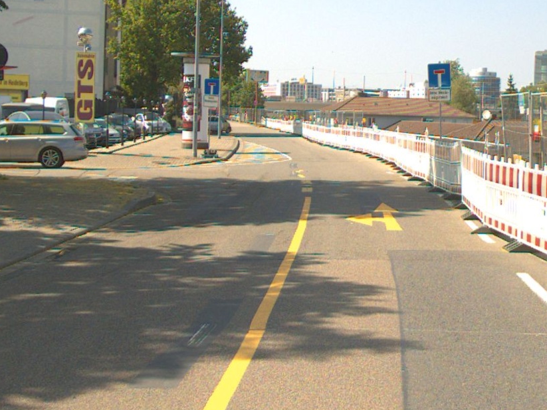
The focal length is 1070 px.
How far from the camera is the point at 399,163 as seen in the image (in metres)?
34.9

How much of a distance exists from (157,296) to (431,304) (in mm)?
2545

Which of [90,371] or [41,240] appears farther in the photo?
[41,240]

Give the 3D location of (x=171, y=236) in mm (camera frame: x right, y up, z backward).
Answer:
(-1444, -427, -15528)

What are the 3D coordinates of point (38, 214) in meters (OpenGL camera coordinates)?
(-3.69, -0.13, -17.47)

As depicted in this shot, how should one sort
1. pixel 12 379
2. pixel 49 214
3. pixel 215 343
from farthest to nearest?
pixel 49 214 → pixel 215 343 → pixel 12 379

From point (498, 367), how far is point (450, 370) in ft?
1.19

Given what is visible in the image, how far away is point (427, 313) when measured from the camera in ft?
29.2

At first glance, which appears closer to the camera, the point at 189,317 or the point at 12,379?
the point at 12,379

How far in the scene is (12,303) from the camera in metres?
9.78

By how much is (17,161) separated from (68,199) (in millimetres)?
15192

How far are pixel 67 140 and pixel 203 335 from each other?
27708 mm

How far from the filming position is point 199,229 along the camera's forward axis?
16.5 meters

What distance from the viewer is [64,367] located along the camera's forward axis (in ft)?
23.3

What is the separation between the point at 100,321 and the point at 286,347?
6.20 ft

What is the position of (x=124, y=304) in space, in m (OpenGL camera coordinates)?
(-1.28, -0.81, -9.55)

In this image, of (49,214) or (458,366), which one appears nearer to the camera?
(458,366)

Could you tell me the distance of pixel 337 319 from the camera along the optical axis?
8543mm

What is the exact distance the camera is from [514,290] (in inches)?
401

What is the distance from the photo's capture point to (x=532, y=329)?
8.22m

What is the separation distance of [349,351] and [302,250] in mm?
6278

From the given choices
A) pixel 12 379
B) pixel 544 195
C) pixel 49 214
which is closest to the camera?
pixel 12 379

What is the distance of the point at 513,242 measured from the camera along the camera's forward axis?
13.7 meters
